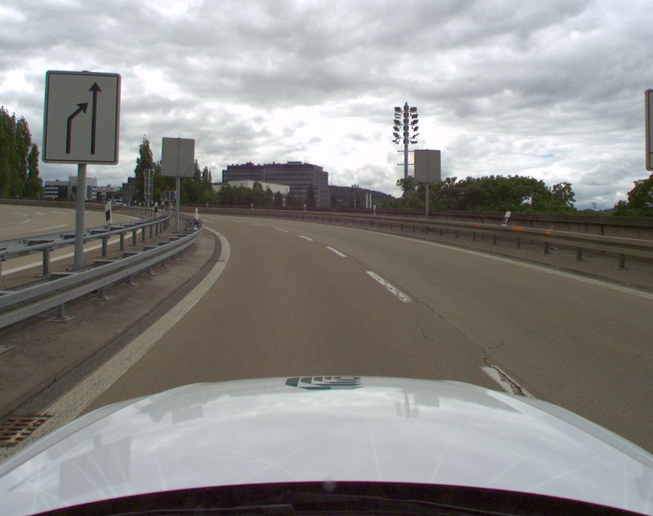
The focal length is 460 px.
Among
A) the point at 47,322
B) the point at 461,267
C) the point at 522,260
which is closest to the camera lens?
the point at 47,322

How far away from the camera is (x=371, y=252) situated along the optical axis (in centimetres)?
1395

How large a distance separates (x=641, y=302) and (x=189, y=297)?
6.86 metres

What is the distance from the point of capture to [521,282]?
8494mm

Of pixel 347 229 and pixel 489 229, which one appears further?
pixel 347 229

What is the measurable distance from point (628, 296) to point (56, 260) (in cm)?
1107

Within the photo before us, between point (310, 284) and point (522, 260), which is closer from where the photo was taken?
point (310, 284)

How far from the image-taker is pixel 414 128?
53.3 meters

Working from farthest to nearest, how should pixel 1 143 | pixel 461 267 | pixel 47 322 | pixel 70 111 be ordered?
pixel 1 143
pixel 461 267
pixel 70 111
pixel 47 322

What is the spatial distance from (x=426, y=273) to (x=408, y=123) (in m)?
46.7

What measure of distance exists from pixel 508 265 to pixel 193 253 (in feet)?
29.4

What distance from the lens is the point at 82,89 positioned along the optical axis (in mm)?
7808

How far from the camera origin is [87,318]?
607 centimetres

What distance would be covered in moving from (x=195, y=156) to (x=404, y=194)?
1211 inches

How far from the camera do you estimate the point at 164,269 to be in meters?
10.6

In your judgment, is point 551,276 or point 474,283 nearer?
point 474,283

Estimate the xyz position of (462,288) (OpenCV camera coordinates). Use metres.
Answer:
(2.30, 0.49, 8.03)

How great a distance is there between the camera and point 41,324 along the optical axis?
5.72m

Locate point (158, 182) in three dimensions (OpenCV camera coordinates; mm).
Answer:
(-28668, -12755, 76862)

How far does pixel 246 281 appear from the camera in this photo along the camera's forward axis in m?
9.42

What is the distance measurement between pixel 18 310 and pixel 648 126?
10737 mm

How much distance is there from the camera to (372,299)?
738 centimetres

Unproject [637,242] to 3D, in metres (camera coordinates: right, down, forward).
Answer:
(5.75, -0.31, 8.73)
